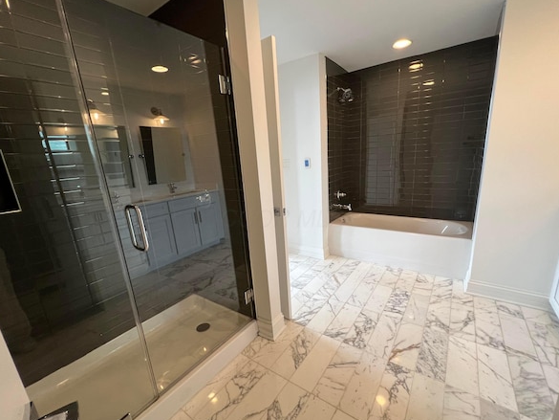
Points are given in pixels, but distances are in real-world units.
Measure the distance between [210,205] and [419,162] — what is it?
2.69m

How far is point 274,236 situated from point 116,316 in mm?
1392

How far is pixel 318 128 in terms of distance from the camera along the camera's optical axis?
9.68ft

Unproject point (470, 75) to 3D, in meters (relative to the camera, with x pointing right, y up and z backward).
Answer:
(2.14, 1.50, -2.74)

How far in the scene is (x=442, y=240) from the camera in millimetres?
2538

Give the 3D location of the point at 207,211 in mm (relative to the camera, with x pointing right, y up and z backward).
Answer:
(-638, -23, -2190)

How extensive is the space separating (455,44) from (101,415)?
434 cm

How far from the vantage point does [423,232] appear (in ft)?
10.3

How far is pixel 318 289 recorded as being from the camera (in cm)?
251

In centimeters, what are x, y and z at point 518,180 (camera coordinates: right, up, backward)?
(191, 23, -192)

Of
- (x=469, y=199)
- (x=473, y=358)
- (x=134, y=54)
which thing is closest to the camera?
(x=473, y=358)

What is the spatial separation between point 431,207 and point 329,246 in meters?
1.42

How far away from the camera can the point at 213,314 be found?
79.9 inches

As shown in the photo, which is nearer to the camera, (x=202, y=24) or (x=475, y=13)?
(x=202, y=24)

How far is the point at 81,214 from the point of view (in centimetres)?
180

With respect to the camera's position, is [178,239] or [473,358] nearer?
[473,358]

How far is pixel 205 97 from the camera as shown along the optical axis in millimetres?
1842

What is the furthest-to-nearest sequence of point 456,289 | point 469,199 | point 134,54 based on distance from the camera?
point 469,199
point 456,289
point 134,54

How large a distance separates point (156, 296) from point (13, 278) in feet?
2.84

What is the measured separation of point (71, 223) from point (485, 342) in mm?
3068

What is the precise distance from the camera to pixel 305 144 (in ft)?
10.2

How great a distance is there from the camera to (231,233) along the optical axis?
194cm

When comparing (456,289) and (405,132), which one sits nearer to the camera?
(456,289)
